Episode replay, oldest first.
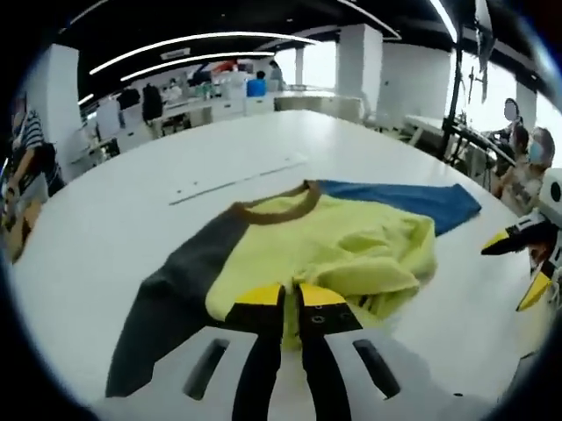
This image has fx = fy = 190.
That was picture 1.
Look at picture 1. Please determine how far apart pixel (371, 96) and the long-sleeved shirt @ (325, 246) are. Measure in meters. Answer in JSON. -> {"estimate_m": 4.119}
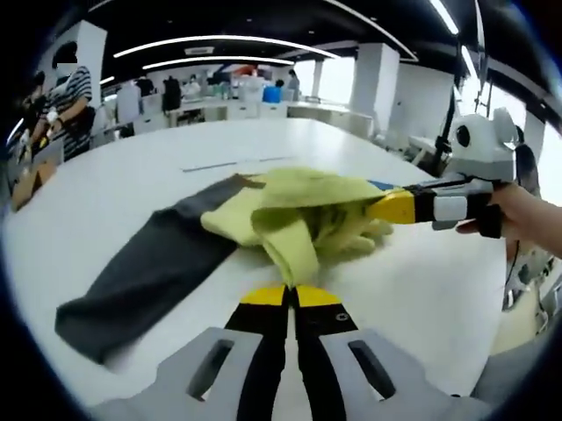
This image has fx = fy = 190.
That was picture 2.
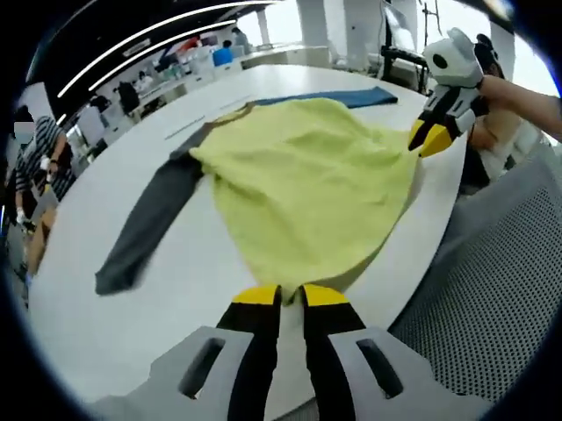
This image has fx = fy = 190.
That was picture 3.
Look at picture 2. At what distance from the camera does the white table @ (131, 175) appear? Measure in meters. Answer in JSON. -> {"estimate_m": 0.324}
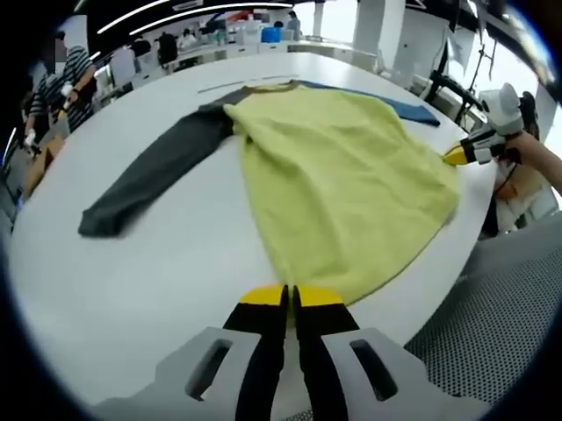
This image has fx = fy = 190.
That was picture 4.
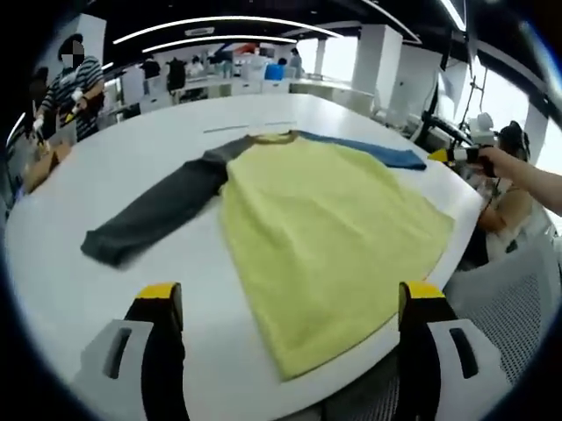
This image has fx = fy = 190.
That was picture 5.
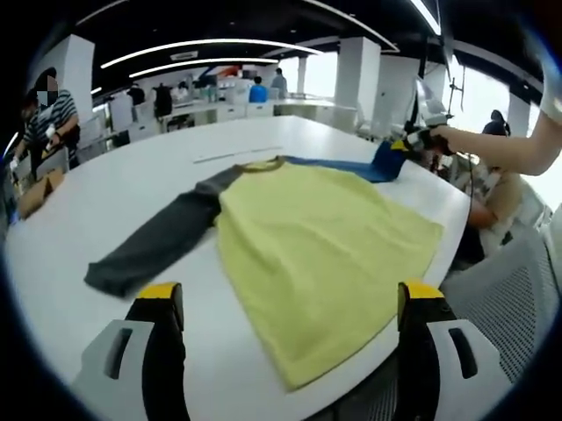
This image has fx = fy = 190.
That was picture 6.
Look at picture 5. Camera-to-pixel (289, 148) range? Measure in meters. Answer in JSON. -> {"estimate_m": 0.382}
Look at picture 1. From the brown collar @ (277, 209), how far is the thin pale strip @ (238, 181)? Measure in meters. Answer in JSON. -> {"estimate_m": 0.111}
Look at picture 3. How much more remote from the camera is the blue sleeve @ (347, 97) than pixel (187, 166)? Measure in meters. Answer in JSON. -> {"estimate_m": 0.099}
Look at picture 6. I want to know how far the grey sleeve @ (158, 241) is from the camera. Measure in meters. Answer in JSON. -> {"estimate_m": 0.229}
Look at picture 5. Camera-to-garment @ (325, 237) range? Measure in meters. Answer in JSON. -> {"estimate_m": 0.223}
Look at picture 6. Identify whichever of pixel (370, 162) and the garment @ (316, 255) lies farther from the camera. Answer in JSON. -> {"estimate": "pixel (370, 162)"}
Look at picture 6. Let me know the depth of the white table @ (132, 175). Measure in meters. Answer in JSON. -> {"estimate_m": 0.410}
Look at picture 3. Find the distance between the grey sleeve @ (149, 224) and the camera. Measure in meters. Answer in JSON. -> {"estimate_m": 0.214}
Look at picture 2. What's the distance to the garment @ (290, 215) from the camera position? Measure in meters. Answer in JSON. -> {"estimate_m": 0.158}
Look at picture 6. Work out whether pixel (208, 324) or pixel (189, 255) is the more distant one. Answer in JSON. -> {"estimate": "pixel (189, 255)"}
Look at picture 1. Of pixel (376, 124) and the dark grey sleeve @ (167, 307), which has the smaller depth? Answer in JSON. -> {"estimate": "dark grey sleeve @ (167, 307)"}
